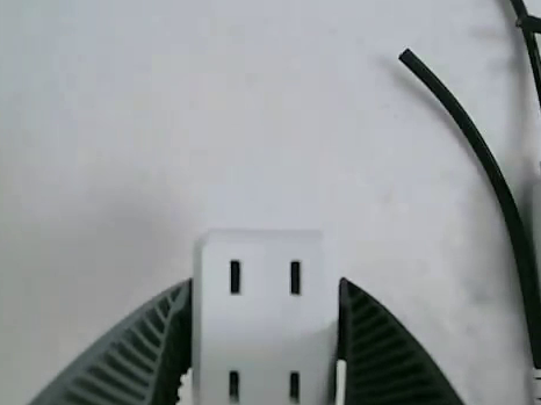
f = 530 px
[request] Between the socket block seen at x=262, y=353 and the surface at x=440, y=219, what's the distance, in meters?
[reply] 0.093 meters
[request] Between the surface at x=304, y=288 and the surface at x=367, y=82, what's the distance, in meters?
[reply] 0.083 meters
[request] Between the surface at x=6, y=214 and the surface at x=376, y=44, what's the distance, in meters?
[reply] 0.140 meters
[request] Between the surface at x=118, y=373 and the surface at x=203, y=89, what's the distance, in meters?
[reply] 0.101 meters
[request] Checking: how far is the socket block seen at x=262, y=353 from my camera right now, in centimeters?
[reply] 10.4 centimeters
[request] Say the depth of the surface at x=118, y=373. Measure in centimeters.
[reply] 9.1 centimeters
